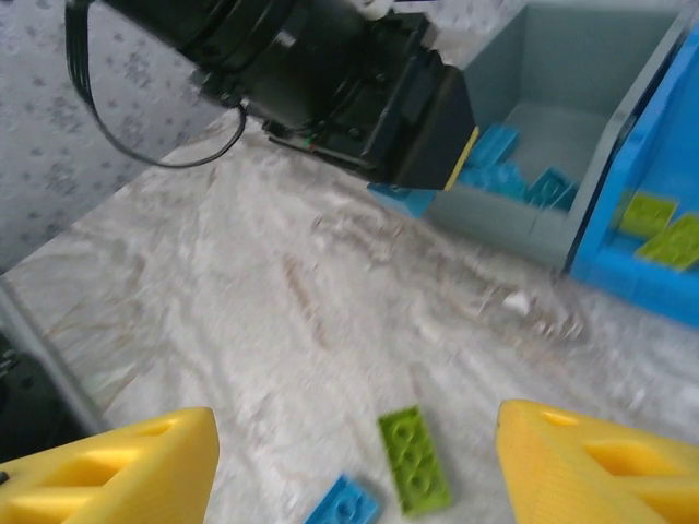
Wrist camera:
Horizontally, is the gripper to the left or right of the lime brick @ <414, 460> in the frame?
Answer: left
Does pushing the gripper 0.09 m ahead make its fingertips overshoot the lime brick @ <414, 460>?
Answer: no
